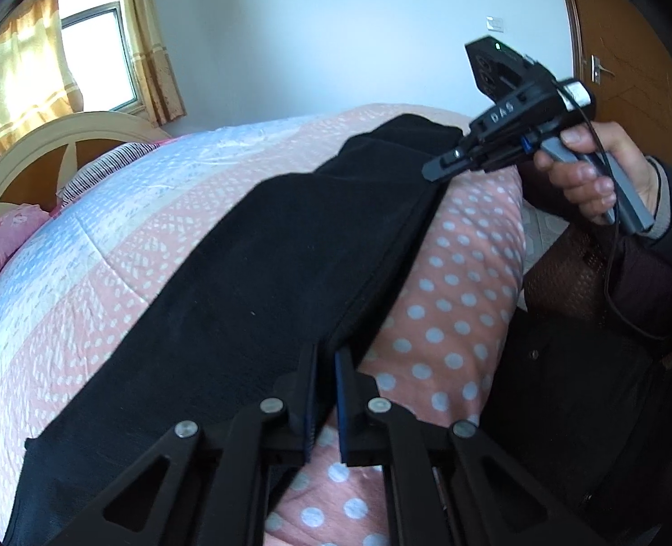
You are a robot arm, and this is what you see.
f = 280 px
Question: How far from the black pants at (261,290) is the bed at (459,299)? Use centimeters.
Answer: About 12.8 cm.

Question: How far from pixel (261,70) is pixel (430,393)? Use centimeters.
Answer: About 204.6 cm.

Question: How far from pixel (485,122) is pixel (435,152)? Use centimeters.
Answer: About 13.7 cm.

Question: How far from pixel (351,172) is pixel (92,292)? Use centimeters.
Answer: About 32.5 cm.

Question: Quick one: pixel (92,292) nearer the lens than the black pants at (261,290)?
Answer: No.

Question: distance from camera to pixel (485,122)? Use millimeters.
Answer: It's roughly 166 mm from the lens.

